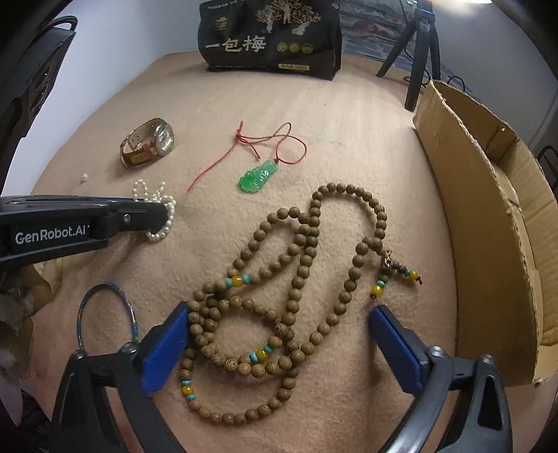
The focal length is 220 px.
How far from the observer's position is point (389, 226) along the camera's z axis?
0.411ft

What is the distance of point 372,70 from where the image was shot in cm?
27.9

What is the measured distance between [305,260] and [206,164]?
109 millimetres

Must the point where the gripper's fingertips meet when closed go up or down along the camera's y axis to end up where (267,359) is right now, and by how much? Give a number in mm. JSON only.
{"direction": "down", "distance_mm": 20}

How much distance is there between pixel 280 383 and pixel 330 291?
0.054m

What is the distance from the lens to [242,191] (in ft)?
0.459

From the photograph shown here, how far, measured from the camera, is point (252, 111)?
0.190m

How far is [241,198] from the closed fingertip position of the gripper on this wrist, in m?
0.071

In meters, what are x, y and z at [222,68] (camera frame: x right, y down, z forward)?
(-0.100, -0.298, 0.268)

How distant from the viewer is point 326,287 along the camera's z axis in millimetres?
110

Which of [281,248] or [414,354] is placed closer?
[414,354]

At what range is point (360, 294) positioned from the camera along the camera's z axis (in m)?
0.108

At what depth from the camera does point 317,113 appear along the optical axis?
7.32 inches

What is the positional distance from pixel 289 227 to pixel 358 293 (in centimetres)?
5.4

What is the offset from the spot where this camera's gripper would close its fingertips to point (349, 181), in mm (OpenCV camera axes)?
(48, -79, 13)

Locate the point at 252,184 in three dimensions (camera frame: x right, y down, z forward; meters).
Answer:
(-0.019, -0.039, 0.140)

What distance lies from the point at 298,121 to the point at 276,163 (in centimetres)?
6.5

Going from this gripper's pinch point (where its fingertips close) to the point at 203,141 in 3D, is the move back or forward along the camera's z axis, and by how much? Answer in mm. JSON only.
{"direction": "forward", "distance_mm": 40}

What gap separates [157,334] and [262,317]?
52mm

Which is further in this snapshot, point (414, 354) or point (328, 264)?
point (328, 264)

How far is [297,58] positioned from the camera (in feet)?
0.725

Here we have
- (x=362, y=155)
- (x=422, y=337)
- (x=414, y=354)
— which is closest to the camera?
(x=414, y=354)

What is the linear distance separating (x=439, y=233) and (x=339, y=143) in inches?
4.24

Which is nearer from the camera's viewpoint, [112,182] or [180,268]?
[180,268]

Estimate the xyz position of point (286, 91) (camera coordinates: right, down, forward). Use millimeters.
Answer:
(7, -182, 212)

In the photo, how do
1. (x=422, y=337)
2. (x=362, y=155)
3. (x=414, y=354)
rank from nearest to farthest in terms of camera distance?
(x=414, y=354) < (x=422, y=337) < (x=362, y=155)

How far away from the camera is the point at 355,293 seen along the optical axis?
108mm
